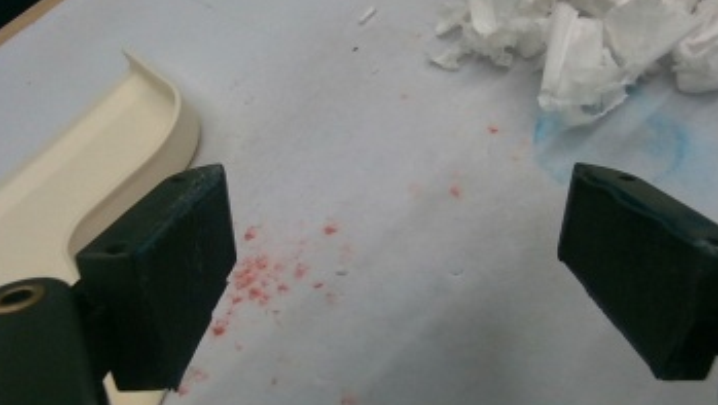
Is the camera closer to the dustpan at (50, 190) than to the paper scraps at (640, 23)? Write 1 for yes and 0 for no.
0
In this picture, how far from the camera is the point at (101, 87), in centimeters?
26.3 centimeters
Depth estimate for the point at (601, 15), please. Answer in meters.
0.159 meters
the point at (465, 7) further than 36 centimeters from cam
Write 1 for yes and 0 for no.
0
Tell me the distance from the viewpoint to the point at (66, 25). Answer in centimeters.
32.7 centimeters
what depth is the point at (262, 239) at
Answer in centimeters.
16.6 centimeters
